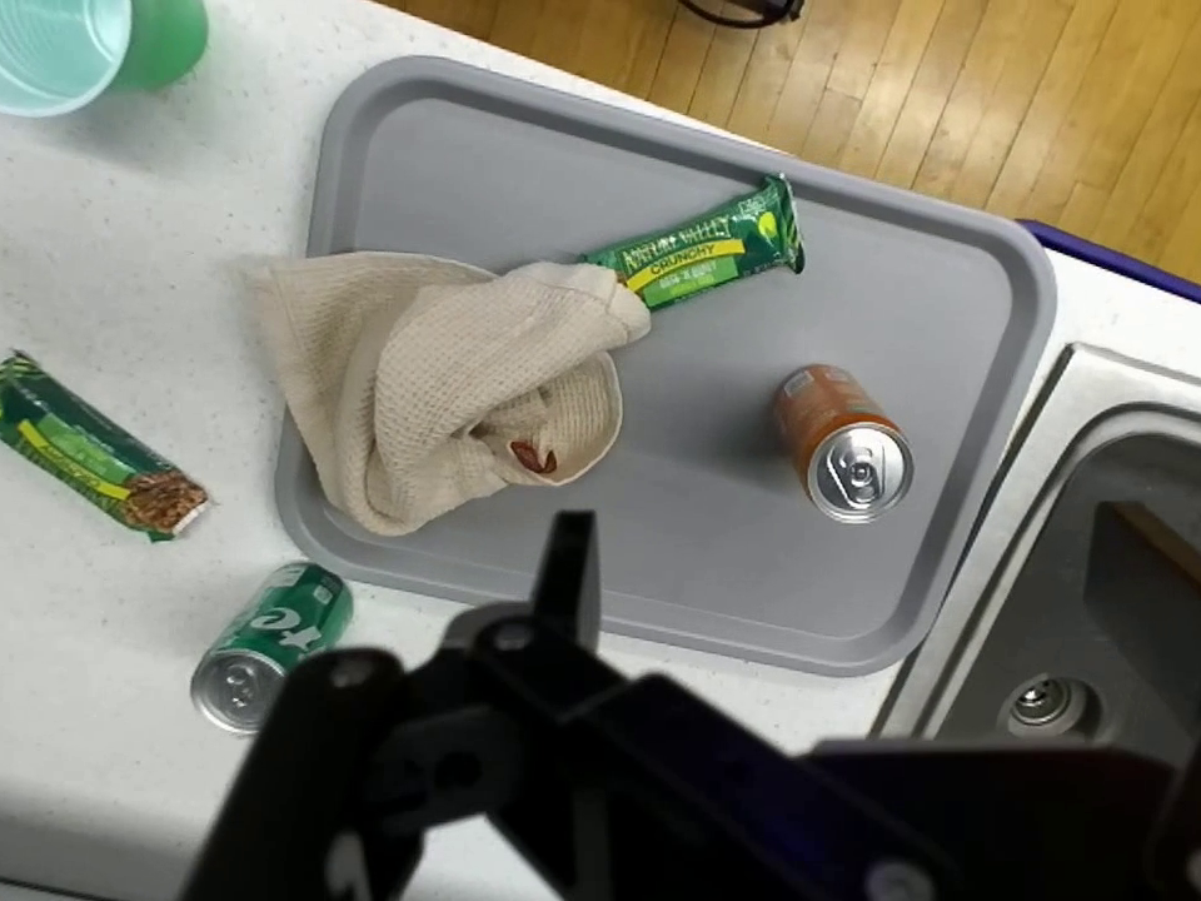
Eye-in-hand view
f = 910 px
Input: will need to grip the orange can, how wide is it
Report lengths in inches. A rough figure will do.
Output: roughly 2 in
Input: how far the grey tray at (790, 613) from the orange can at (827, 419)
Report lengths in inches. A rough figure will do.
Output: roughly 7 in
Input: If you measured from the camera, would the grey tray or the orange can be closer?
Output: the orange can
